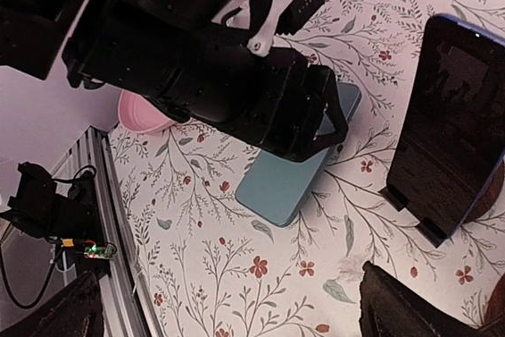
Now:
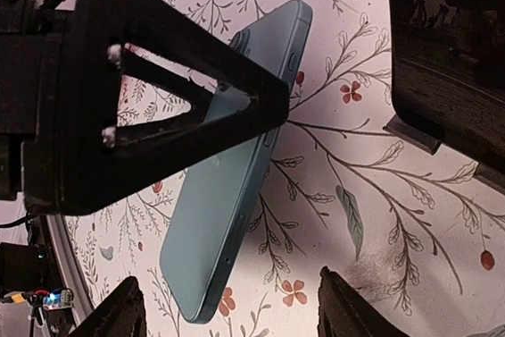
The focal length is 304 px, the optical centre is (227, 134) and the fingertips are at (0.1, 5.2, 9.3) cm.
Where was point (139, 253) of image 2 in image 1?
[197, 228]
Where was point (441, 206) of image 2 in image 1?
[396, 239]
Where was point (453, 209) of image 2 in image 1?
[402, 242]
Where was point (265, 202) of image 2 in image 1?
[301, 214]
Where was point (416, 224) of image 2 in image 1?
[381, 245]
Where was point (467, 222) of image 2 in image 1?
[408, 250]
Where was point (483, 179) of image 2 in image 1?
[418, 229]
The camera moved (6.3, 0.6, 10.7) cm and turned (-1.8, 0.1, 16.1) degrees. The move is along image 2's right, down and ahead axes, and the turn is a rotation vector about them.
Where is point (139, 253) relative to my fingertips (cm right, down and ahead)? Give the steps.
Same point in image 1: (197, 228)
Lens distortion: too large to triangulate
Depth ≈ 21.5 cm
Right of the camera ≈ -6.7 cm
Down from the camera ≈ 9.1 cm
Offset = (right, down, depth) − fingertips = (-6.7, 9.1, 21.5) − (0.1, 5.2, 9.3) = (-6.8, 3.9, 12.2) cm
Between the fingers? no
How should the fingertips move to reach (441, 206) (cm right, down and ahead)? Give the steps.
Same point in image 1: (396, 239)
Lens distortion: large, but it mostly cancels out here
With the camera's turn undone = (396, 239) rotated by (1.8, -0.1, -16.1) degrees = (415, 178)
Parallax in y = 178 − 206 = -28 px
Pixels from centre = 178 − 134 = 44 px
Depth = (focal length × move down − pixels from centre × move ahead) / parallax = (304 × 0.6 − 44 × 10.7) / (-28) = (182.4 − 470.8) / (-28) = -288.4 / (-28) = 10.3 cm
Right of the camera ≈ 9.0 cm
Down from the camera ≈ 3.0 cm
Offset = (right, down, depth) − fingertips = (9.0, 3.0, 10.3) − (0.1, 5.2, 9.3) = (8.9, -2.2, 1.0) cm
Between the fingers? no
